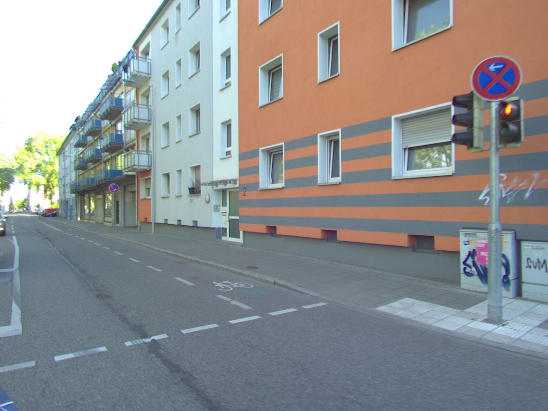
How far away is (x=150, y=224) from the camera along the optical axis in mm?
21031

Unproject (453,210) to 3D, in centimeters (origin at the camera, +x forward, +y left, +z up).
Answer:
(675, -340, -8)

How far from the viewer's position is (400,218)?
759cm

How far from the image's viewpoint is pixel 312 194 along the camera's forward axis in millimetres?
9684

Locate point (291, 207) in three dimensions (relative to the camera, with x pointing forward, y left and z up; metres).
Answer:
(10.34, -0.52, -0.04)

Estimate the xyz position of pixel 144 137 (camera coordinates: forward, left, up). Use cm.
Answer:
(2182, 849, 432)

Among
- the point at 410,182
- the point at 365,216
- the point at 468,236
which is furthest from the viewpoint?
the point at 365,216

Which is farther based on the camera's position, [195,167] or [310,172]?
[195,167]

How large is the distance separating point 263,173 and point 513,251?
7383 mm

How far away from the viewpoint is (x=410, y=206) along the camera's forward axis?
7433 mm

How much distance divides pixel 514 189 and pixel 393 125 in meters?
2.62

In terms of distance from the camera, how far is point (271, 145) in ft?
36.5

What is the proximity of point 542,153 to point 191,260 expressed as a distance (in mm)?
8669

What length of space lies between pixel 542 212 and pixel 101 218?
114ft

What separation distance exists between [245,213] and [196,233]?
4650 mm

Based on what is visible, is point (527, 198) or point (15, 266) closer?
point (527, 198)

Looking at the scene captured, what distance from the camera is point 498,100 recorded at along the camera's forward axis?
190 inches

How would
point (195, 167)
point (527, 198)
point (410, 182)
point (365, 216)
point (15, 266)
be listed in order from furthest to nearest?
point (195, 167)
point (15, 266)
point (365, 216)
point (410, 182)
point (527, 198)

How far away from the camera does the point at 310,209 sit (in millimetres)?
9714

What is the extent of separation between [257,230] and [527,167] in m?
7.64

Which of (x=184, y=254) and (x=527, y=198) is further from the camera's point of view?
(x=184, y=254)

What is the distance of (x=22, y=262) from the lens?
32.3 feet

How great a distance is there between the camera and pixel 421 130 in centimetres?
754
